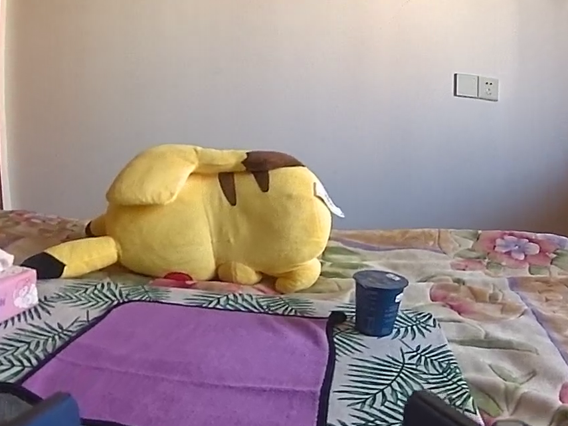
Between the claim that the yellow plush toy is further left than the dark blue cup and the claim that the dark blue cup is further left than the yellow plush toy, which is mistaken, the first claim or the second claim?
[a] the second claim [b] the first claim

a

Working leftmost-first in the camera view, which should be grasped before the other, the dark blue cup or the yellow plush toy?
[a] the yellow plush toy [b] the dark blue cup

a

